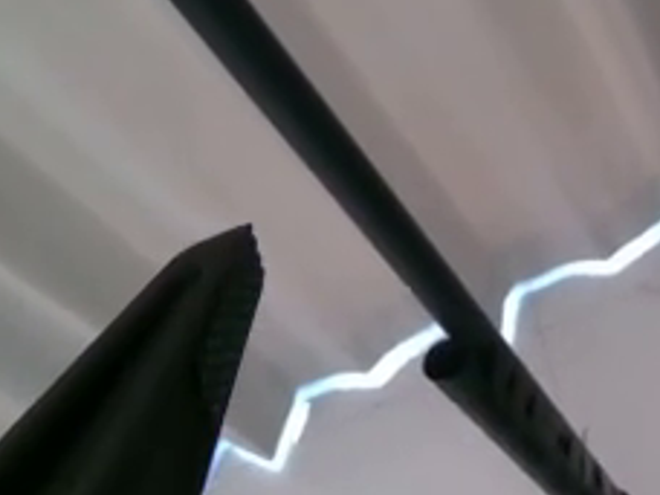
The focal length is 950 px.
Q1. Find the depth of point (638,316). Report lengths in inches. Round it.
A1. 52

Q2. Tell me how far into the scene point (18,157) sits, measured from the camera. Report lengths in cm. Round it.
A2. 119

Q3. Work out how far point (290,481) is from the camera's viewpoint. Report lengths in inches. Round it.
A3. 59

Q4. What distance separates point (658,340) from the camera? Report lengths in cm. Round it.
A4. 127

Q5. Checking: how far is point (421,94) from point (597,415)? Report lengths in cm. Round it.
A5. 50

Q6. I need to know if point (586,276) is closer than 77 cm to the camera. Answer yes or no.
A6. No.

